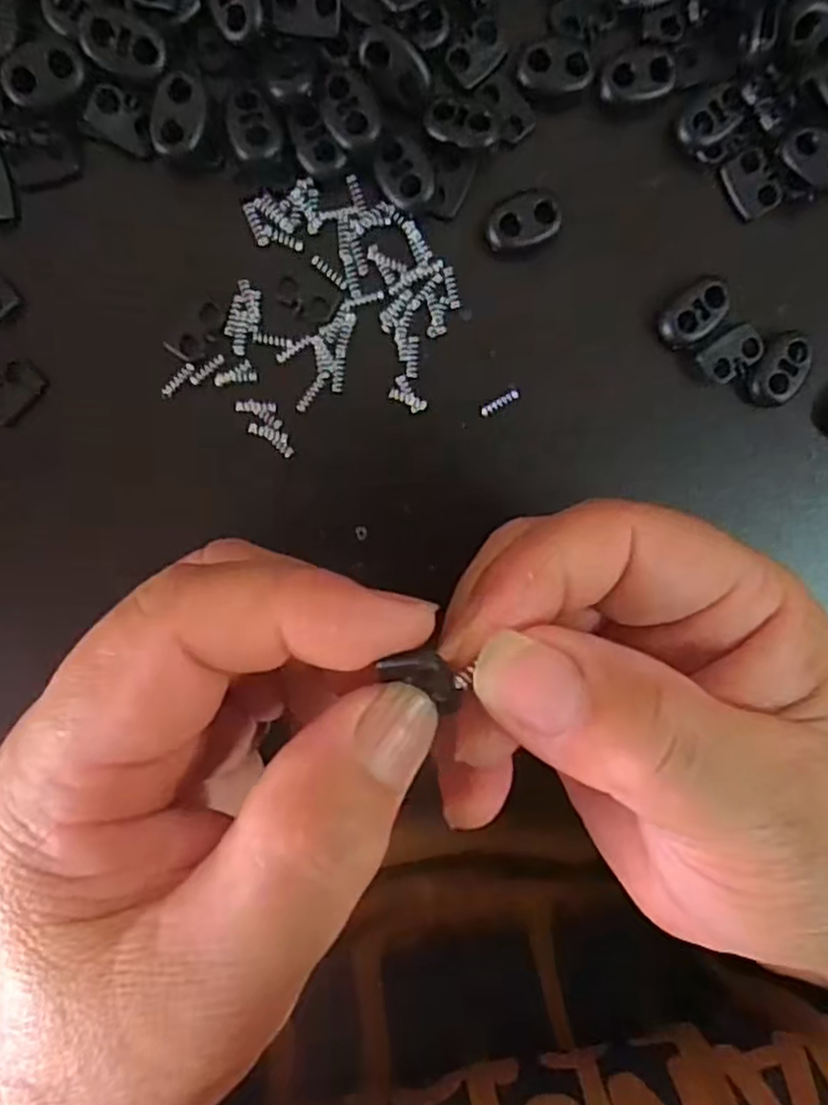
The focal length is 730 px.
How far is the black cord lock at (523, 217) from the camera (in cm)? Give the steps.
Endpoints: (486, 222), (562, 222)
Real span ≈ 2.1 cm
Span in the image = 562 − 486 = 76 px
Depth = focal length × real span / span in the image = 730 × 2.1 / 76 = 20.2 cm
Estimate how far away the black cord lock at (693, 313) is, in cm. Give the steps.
Endpoints: (662, 343), (727, 286)
Real span ≈ 2.4 cm
Span in the image = √((727 − 662)² + (343 − 286)²) = 86 px
Depth = focal length × real span / span in the image = 730 × 2.4 / 86 = 20.4 cm
